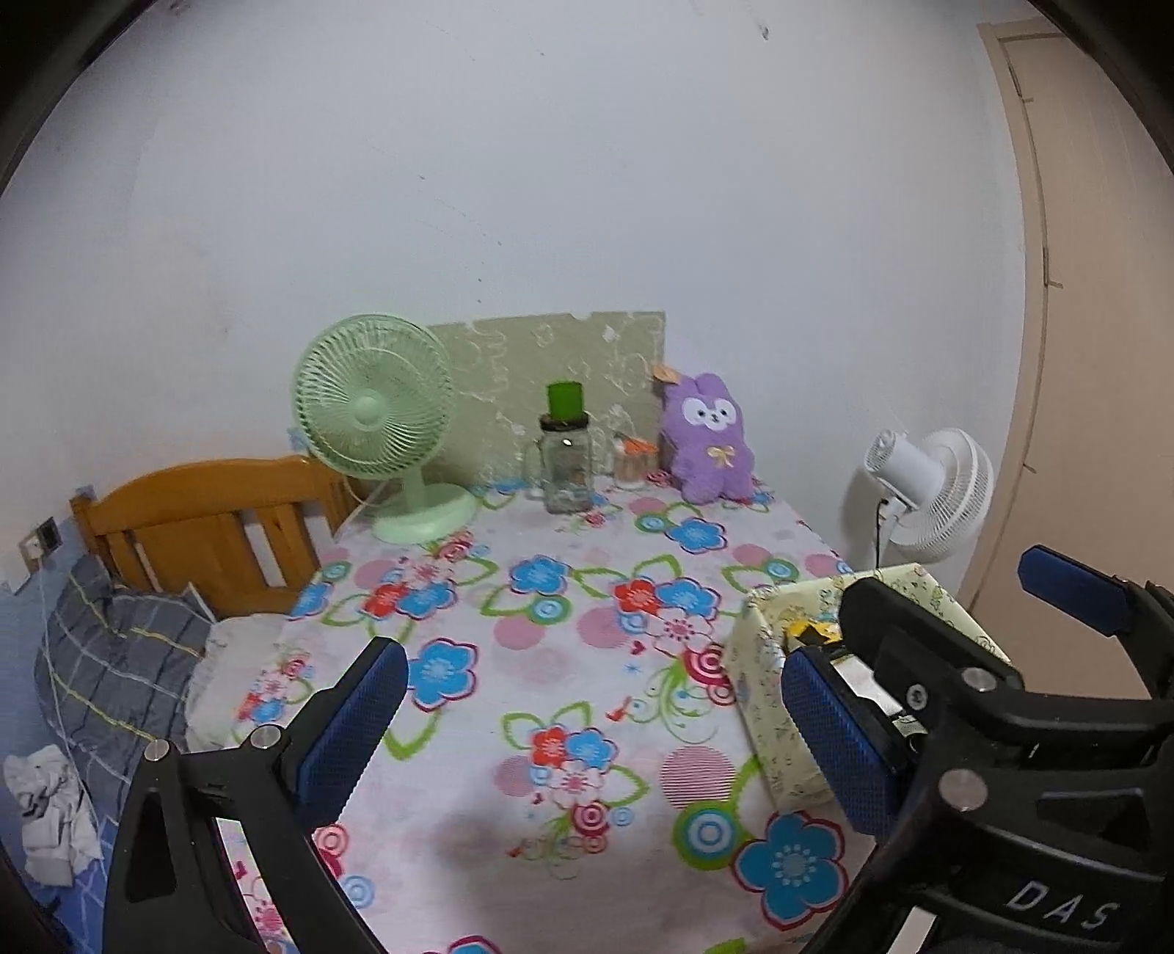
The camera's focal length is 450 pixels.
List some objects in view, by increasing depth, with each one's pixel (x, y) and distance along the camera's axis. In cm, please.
1. floral storage box: [767, 627]; 29.5 cm
2. green electric fan: [373, 395]; 46.6 cm
3. glass jar: [565, 480]; 64.6 cm
4. white electric fan: [941, 489]; 67.3 cm
5. purple plush toy: [701, 420]; 67.6 cm
6. green patterned board: [503, 368]; 69.9 cm

